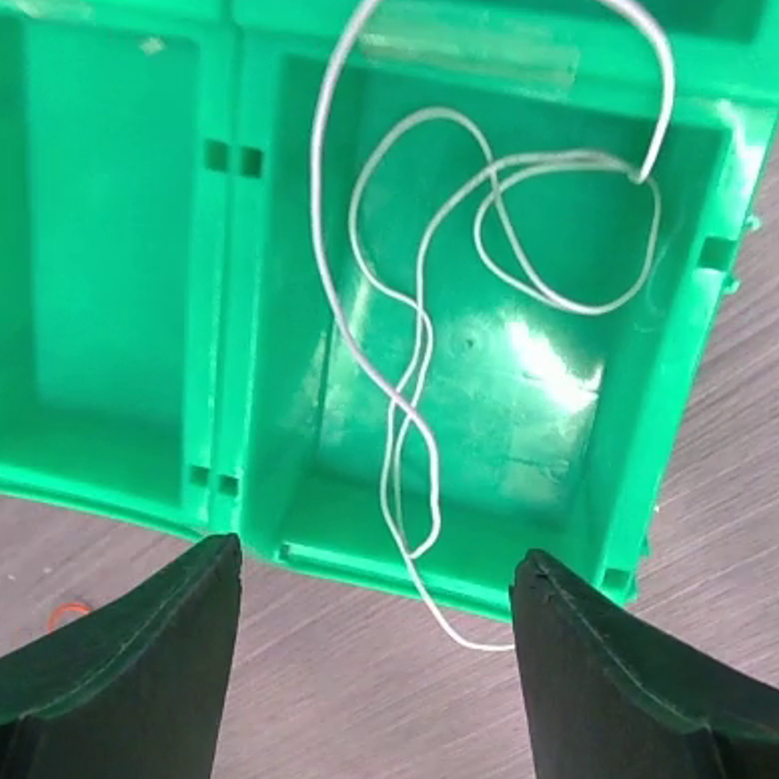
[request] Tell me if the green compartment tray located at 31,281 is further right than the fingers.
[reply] No.
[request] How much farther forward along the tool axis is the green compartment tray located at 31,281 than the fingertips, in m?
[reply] 0.163 m.
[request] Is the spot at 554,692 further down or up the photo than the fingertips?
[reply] Down.
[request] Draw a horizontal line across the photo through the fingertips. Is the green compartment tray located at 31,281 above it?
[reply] Yes.
